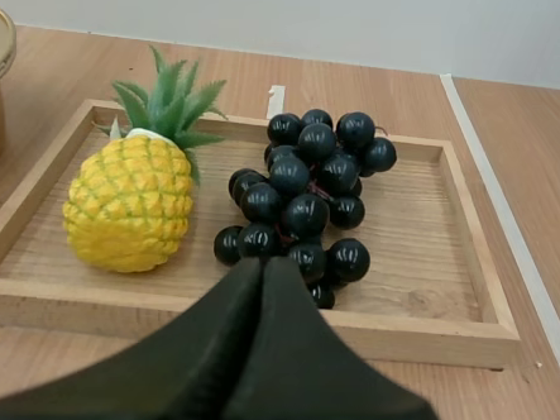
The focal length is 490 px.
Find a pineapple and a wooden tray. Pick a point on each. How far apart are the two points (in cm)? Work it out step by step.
Pineapple: pixel (127, 209), depth ≈ 21.3 cm
Wooden tray: pixel (430, 304), depth ≈ 25.5 cm
Gap in the image plane ≈ 15.2 cm
Depth gap = 25.5 - 21.3 = 4.2 cm
Total distance = √(gap in the image plane² + depth gap²) = √(15.2² + 4.2²) = 15.8 cm
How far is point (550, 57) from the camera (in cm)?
48.7
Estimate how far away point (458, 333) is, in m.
0.225
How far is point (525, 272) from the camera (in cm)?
29.4
